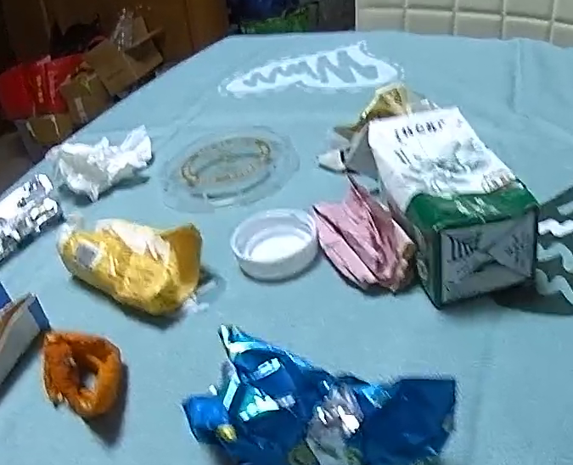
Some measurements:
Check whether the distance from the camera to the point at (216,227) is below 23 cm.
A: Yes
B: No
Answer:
B
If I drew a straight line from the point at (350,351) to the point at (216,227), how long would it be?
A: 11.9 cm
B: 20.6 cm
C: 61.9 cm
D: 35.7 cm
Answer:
A
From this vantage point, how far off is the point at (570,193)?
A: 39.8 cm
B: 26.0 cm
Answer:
B
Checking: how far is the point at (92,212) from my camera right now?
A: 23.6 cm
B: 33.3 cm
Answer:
B
